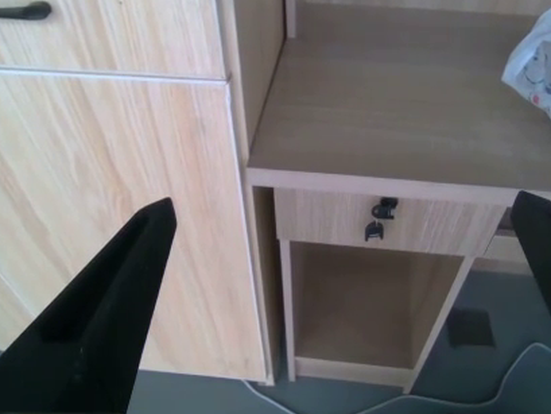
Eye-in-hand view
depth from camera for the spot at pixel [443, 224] 53.7 centimeters.
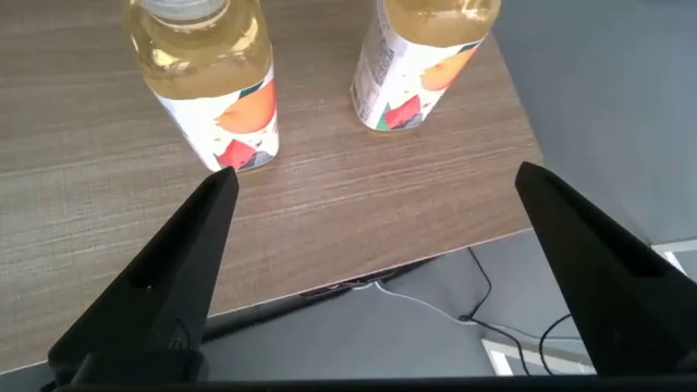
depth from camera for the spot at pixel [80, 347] 6.4 centimeters.
